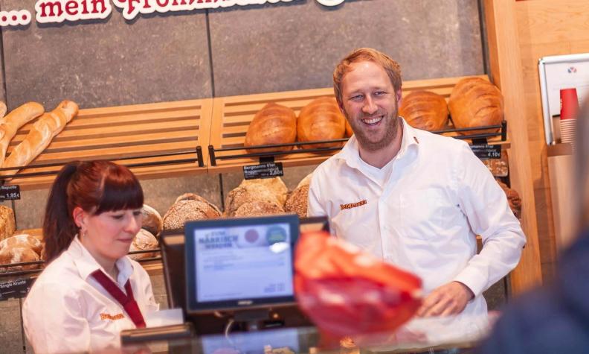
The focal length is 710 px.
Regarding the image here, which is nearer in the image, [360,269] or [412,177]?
[360,269]

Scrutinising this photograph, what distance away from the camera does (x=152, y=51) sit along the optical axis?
3.48 metres

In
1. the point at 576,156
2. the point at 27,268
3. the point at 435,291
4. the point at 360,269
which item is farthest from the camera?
the point at 27,268

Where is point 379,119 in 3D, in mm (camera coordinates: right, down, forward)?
(270, -182, 2246)

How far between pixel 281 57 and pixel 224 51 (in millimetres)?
279

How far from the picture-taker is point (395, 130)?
7.57ft

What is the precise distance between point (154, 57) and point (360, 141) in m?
1.54

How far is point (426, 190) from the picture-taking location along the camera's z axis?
7.40ft

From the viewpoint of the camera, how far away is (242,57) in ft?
11.4

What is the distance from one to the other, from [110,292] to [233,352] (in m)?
0.92

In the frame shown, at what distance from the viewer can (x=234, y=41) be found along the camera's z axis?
11.4 ft

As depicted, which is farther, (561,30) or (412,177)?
(561,30)

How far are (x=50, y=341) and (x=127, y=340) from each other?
21.9 inches

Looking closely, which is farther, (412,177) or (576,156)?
(412,177)

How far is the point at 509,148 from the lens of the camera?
3082 millimetres

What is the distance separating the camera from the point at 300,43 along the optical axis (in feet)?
11.4

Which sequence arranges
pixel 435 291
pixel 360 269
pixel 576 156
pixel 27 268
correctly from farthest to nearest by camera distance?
pixel 27 268 → pixel 435 291 → pixel 360 269 → pixel 576 156

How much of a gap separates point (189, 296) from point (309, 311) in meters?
0.64

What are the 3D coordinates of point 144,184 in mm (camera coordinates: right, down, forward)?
(-730, 36, 3445)

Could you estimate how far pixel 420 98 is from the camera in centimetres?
308

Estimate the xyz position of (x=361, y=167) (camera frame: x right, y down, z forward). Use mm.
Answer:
(221, -32, 2346)

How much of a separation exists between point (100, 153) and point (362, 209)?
1.32m

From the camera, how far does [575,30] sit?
336cm
